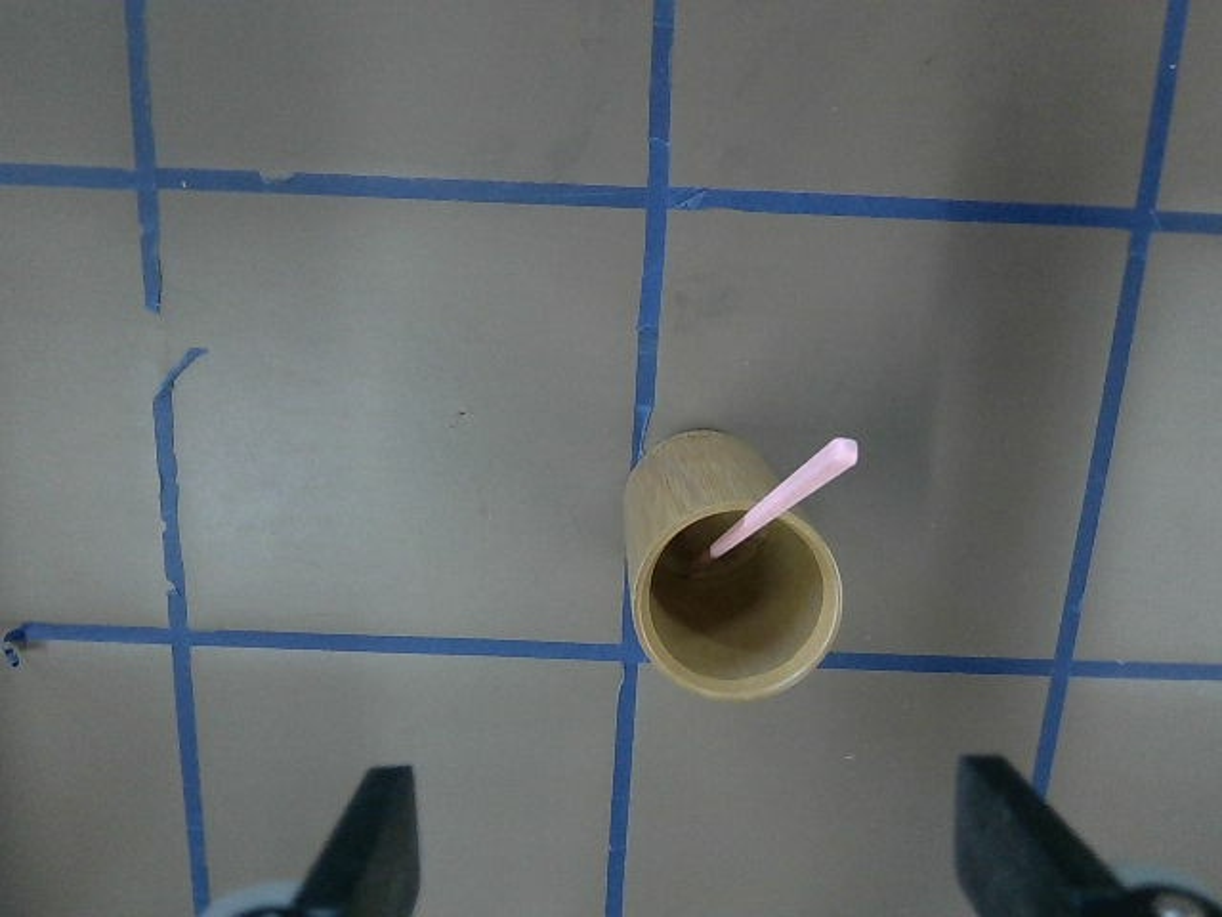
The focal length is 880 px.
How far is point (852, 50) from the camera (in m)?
0.406
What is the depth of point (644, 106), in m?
0.412
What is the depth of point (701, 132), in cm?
41.5
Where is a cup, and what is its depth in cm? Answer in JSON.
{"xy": [736, 625], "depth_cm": 39.6}
